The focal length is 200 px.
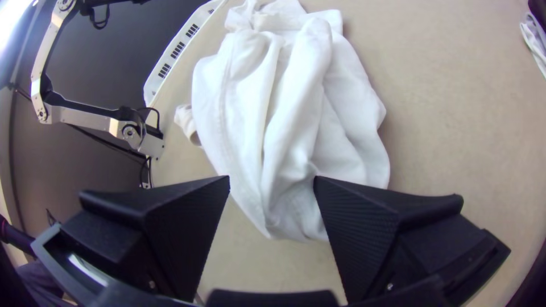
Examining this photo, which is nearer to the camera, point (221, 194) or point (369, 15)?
point (221, 194)

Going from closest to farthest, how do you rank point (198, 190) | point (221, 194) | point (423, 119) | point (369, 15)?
point (198, 190), point (221, 194), point (423, 119), point (369, 15)

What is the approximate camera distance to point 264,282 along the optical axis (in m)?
0.175

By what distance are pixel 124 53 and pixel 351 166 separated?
154.8cm

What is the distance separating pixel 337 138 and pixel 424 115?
107 mm

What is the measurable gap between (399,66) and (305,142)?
0.158m

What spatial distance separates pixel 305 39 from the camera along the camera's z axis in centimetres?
14.6

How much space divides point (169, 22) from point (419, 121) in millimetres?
1597

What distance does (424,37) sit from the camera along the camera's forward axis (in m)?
0.165

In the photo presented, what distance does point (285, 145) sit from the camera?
0.114 m

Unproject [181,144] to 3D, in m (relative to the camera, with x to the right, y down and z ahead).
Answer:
(-0.198, 0.031, 0.387)

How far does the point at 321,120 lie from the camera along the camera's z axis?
0.130 m

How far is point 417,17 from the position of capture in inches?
6.93

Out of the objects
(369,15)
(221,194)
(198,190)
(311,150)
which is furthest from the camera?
(369,15)

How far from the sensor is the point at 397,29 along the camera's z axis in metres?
0.191

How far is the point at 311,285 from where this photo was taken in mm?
147

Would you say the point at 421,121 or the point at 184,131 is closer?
the point at 421,121

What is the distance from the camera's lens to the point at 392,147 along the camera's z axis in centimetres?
15.9

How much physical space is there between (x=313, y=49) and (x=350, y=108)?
54 mm

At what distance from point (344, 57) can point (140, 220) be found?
182mm

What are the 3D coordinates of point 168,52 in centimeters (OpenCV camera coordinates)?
(-58.3, -43.1, 90.8)

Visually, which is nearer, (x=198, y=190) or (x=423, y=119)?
(x=198, y=190)

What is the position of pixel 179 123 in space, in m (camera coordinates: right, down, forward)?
(-0.127, -0.009, 0.242)
